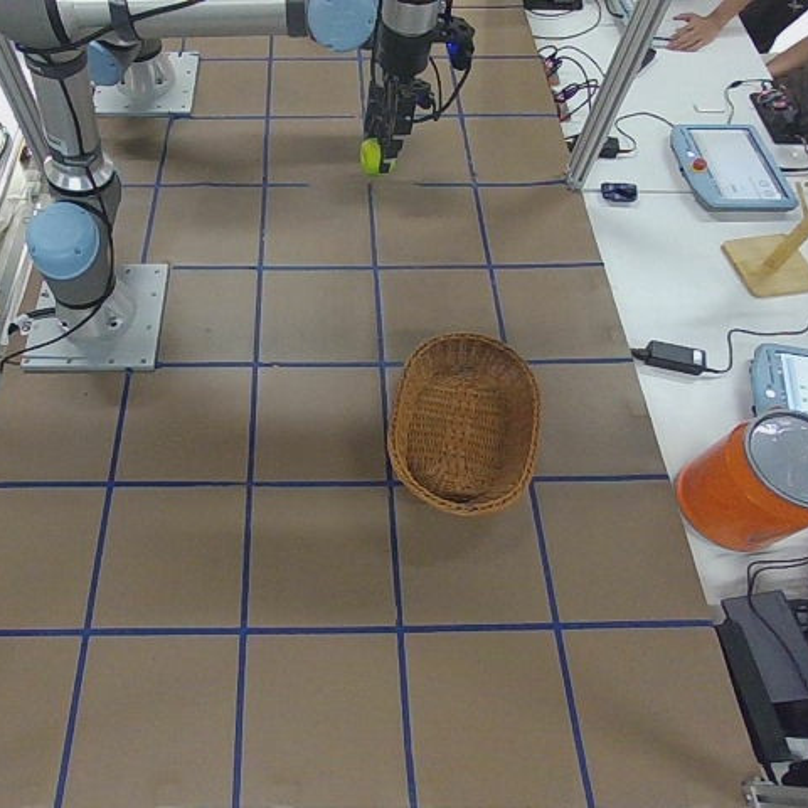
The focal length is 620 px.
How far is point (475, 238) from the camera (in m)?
1.342
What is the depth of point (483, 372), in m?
1.146
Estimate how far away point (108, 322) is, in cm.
116.9
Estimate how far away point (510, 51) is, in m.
1.688
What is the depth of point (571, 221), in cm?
135.8
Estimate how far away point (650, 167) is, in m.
1.558
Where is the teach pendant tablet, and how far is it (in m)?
(726, 167), 1.525 m
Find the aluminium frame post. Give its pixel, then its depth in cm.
(638, 42), 110.8 cm
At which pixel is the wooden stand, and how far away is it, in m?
(766, 266), 1.374 m
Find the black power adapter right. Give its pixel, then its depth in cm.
(660, 354), 125.6 cm
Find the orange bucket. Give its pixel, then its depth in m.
(766, 478), 0.923 m
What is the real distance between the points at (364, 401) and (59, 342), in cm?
58.9
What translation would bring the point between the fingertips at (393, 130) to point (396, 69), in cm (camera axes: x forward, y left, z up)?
-12.2, 1.0, 3.4
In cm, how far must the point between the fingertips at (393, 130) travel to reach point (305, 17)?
33.8
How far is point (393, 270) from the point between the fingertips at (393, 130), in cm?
33.9
